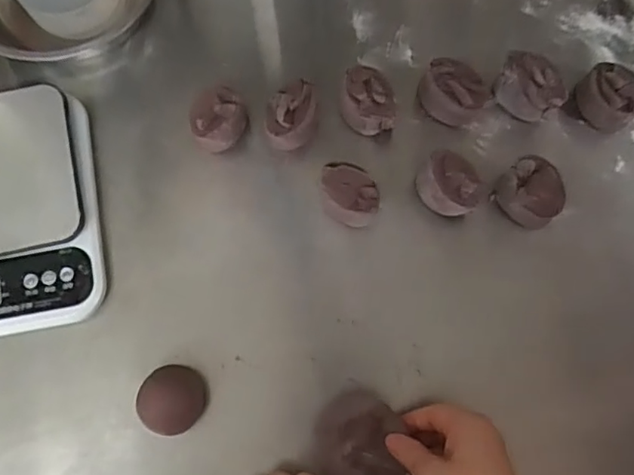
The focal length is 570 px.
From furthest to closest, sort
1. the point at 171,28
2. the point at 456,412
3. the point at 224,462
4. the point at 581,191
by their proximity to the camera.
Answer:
the point at 171,28, the point at 581,191, the point at 224,462, the point at 456,412

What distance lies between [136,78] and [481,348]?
391mm

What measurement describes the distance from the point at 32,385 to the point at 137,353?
87 millimetres

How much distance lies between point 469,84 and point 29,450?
0.458 metres

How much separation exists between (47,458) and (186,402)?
0.401 ft

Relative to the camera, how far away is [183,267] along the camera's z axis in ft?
1.597

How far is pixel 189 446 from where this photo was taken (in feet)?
1.490

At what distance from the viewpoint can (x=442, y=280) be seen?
0.491m

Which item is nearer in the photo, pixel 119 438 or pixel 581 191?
pixel 119 438

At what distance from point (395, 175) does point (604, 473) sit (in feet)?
0.964

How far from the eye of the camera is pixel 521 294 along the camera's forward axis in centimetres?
48.9

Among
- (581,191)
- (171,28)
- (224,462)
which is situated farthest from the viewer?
(171,28)

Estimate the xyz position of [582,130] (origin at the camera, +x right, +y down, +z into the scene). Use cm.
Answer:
(23.6, -9.5, 51.1)

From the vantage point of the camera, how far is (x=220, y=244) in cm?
49.1

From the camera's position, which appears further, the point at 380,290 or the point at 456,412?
the point at 380,290

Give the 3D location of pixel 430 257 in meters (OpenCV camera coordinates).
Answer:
(0.097, 0.017, 0.492)

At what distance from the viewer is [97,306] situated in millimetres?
467

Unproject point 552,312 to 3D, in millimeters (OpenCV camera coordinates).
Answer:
(198, 63, 484)

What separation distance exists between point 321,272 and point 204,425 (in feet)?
0.509

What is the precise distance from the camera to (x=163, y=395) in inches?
17.18

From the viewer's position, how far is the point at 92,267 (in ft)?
1.520

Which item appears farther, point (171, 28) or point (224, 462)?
point (171, 28)

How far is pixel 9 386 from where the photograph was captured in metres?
0.464
